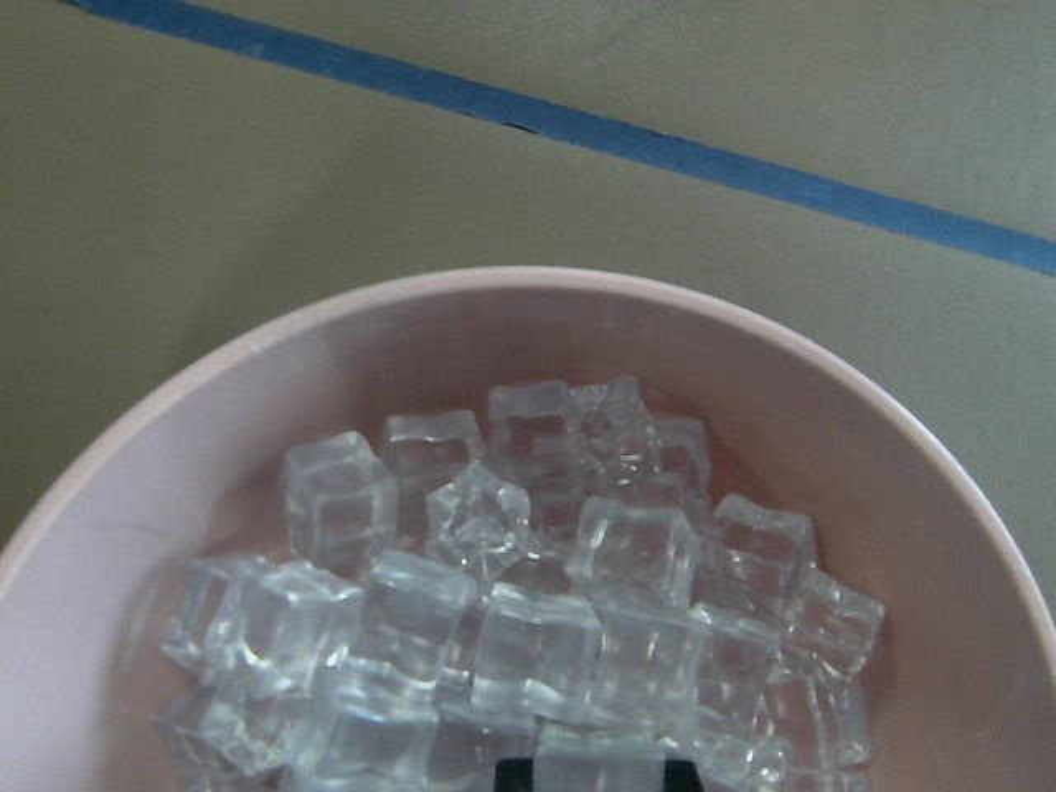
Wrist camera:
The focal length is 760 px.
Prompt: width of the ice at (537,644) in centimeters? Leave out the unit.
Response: 2.6

